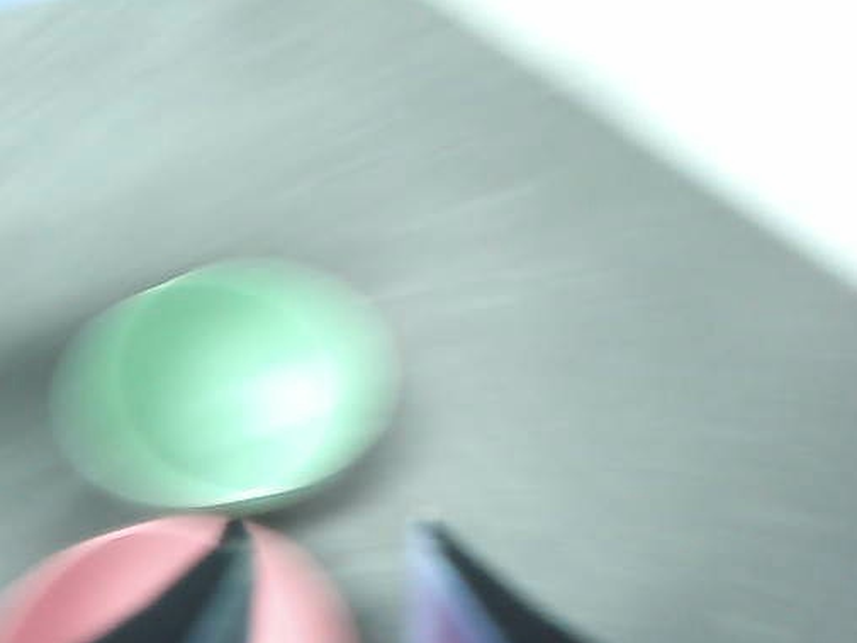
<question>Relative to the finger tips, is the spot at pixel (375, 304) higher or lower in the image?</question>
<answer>higher</answer>
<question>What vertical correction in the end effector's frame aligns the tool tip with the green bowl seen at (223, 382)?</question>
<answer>3.5 in down</answer>
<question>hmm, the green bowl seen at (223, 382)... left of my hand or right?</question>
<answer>left</answer>
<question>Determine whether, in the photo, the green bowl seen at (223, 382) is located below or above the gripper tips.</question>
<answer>above</answer>
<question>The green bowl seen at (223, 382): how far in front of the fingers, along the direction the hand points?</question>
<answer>12.2 in</answer>
